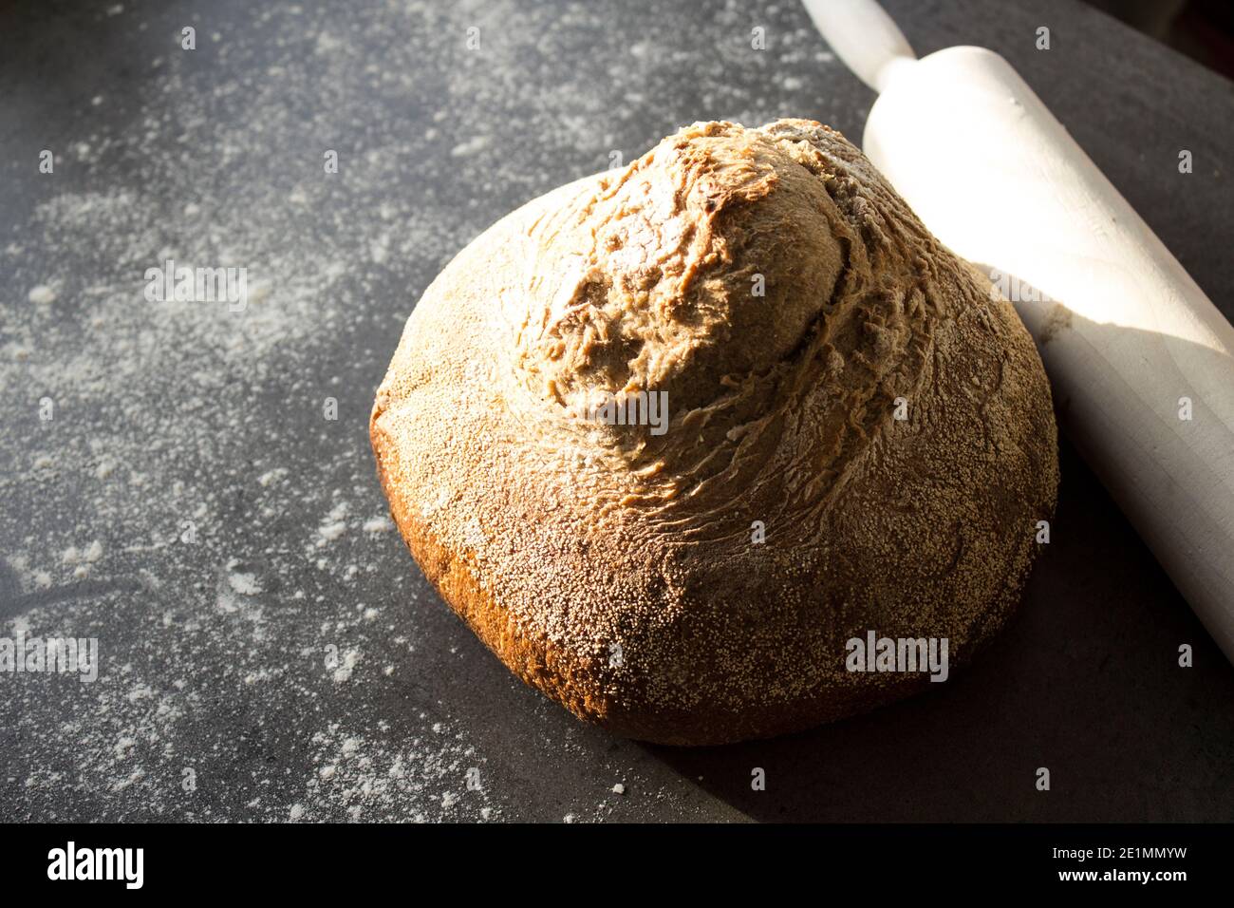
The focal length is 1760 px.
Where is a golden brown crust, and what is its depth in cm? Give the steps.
Pixel: (737, 447)
Edges: (377, 443), (1053, 432)
Apparent size = sqrt((1053 - 377)^2 + (443 - 432)^2) = 676 px
Real size: about 21.0 cm
Depth = focal length * real size / apparent size = 1760 * 21.0 / 676 = 54.7 cm
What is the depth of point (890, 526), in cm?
54.5
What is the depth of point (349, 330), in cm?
71.5
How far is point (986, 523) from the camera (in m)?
0.562
